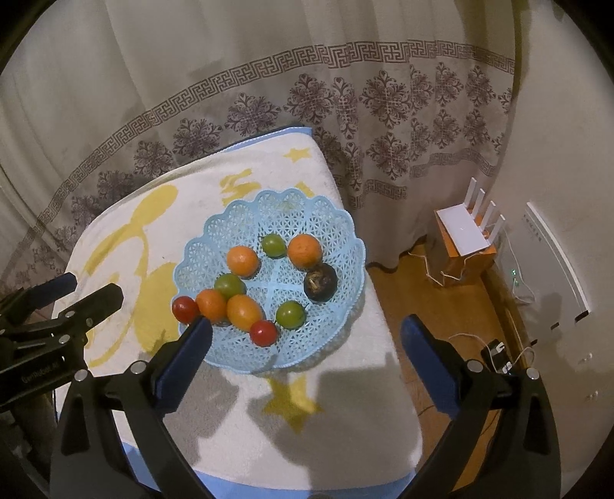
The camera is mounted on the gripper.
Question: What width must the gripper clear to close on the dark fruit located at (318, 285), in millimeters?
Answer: around 36 millimeters

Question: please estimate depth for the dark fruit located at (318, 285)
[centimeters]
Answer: around 22.9 centimeters

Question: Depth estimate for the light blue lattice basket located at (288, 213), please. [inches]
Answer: around 11.7 inches

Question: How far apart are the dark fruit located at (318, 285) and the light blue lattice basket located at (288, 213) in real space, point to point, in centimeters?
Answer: around 11.0 centimeters

